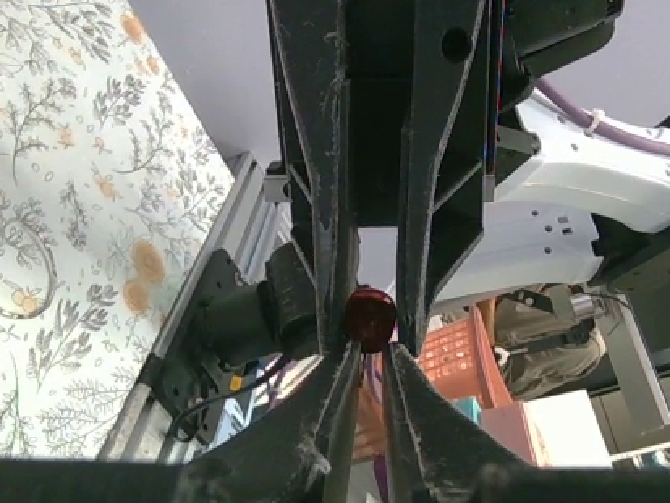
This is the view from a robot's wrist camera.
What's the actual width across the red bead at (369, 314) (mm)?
12 mm
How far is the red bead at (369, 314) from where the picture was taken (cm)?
14.3 cm
